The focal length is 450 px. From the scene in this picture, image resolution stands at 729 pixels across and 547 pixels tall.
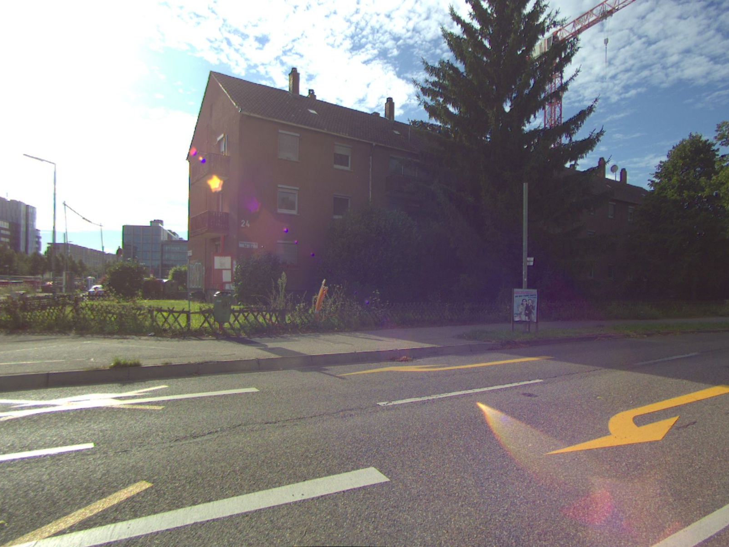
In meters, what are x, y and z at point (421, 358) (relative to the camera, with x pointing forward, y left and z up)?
(8.52, -1.07, -1.54)

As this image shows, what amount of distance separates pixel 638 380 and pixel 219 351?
665cm

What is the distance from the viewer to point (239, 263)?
61.3 feet

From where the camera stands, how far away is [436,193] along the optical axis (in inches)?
773

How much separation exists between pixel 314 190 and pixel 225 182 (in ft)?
15.5

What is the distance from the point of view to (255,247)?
2241cm

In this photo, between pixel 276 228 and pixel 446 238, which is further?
pixel 276 228

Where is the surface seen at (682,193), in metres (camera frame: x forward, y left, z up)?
(34.21, -23.27, 5.68)

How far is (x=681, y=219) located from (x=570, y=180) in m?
19.7

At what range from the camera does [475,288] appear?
20.9 m

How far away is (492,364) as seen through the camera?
310 inches

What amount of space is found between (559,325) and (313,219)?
1441 centimetres

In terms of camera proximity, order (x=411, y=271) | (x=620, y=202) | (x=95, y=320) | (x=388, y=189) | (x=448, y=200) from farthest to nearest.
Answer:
(x=620, y=202), (x=388, y=189), (x=411, y=271), (x=448, y=200), (x=95, y=320)

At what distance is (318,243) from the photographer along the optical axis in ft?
80.5

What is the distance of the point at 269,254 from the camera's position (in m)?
19.3

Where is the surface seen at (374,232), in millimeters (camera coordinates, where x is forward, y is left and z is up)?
(20464, -446, 1795)

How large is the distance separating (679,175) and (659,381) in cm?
3537

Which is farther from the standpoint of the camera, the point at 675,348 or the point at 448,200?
the point at 448,200

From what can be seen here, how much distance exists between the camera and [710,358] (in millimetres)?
9044

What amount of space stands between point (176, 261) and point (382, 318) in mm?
29881

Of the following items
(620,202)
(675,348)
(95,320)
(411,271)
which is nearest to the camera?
(675,348)

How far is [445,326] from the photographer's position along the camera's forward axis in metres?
13.3

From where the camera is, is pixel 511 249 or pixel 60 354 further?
pixel 511 249
